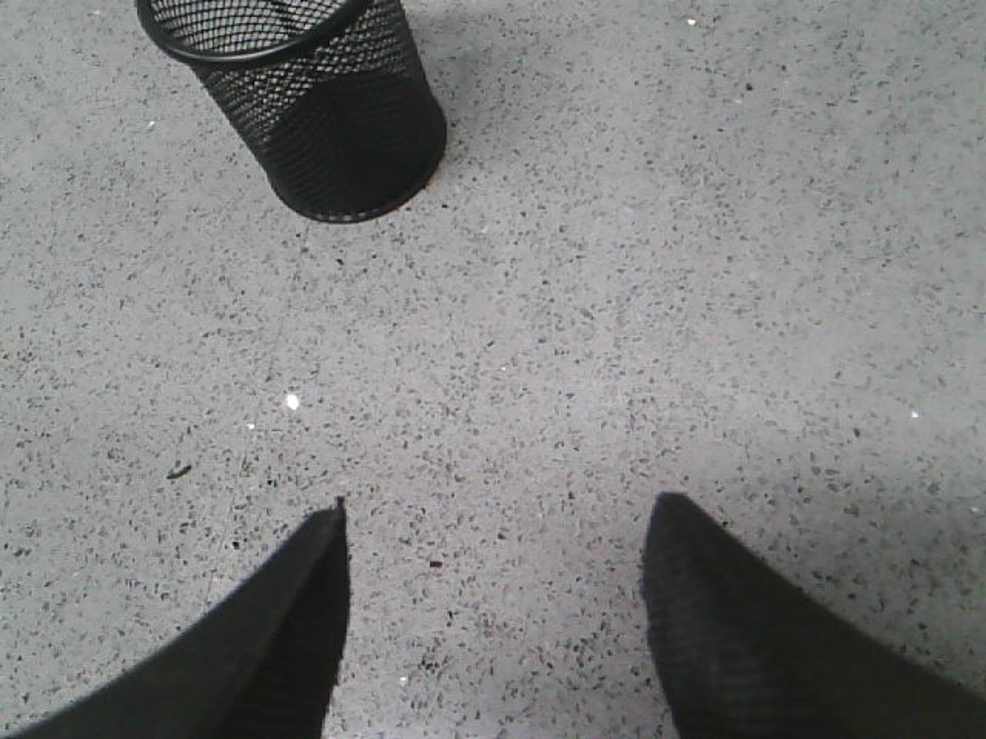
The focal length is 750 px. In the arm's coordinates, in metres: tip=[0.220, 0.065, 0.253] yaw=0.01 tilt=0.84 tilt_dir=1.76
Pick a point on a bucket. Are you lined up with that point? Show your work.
Bucket: pixel (307, 110)
Spot straight below the gripper: (589, 644)
Offset right in the picture ≈ -0.074 m
Offset up in the picture ≈ 0.169 m
Picture right, in the arm's axes = (cos(yaw), sin(yaw)) = (cos(0.01), sin(0.01)) = (1.000, 0.010)
Picture up, in the arm's axes = (-sin(yaw), cos(yaw)) = (-0.010, 1.000)
Move = offset right × picture right + offset up × picture up = -0.074 × (1.000, 0.010) + 0.169 × (-0.010, 1.000) = (-0.076, 0.168) m
New position = tip + move = (0.220, 0.065) + (-0.076, 0.168) = (0.144, 0.233) m
Distance to move = √((-0.076)² + 0.168²) = 0.184 m
Lined up (within 0.02 m)? 0.184 ≥ 0.02, so no
